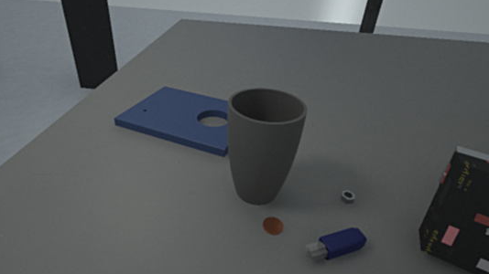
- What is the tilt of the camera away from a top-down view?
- 57 deg.
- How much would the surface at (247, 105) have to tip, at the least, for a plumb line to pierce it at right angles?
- 89 deg.
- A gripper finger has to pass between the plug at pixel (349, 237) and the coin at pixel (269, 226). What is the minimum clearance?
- 0.026 m.
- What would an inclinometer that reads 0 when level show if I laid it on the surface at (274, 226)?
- 0 deg.
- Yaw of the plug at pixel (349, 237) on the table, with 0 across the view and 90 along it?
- 22 deg.
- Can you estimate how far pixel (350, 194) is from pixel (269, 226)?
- 0.102 m.
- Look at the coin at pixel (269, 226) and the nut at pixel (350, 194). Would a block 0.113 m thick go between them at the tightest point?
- No.
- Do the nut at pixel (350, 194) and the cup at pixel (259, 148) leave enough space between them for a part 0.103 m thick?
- No.
